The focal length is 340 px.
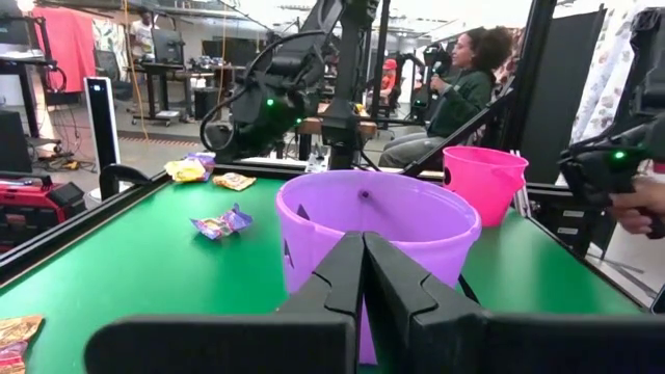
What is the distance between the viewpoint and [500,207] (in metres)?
0.571

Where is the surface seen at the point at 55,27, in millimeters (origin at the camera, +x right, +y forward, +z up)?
(-2673, 3187, 1555)

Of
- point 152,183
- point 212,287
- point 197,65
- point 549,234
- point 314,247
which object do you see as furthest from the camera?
point 197,65

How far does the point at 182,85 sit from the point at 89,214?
4873 mm

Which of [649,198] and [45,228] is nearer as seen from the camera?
[649,198]

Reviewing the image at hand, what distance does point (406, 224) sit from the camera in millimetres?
373

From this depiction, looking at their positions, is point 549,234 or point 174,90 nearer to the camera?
point 549,234

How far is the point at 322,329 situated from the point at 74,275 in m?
0.471

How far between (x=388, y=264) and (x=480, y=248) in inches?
19.44

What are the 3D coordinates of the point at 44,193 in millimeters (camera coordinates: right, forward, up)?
(-1483, 1697, -19)

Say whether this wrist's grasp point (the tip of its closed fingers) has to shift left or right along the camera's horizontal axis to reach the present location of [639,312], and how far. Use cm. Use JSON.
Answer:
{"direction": "right", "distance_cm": 35.0}

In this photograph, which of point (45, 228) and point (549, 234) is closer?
point (549, 234)

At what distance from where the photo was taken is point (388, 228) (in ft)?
1.264

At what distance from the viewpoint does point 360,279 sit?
2.88 inches

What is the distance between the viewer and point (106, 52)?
11.720 feet

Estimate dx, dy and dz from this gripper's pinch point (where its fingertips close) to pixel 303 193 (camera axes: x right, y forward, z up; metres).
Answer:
(-0.042, 0.237, 0.015)

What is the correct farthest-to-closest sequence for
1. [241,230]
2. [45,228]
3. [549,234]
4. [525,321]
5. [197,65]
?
[197,65], [45,228], [549,234], [241,230], [525,321]

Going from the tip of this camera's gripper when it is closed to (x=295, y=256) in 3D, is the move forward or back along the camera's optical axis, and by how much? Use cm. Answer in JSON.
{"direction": "forward", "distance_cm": 15.7}

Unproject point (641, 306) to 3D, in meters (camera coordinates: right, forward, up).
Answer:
(0.371, 0.403, -0.142)

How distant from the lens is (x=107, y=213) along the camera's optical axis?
534 mm

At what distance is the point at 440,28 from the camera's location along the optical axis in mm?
3809

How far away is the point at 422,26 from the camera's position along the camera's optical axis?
3.850 metres

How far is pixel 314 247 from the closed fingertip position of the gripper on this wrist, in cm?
14.1

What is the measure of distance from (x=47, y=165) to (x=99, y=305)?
405.8 centimetres

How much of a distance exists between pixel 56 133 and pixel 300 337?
4720 millimetres

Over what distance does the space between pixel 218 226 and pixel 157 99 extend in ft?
16.272

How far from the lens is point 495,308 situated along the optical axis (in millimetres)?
385
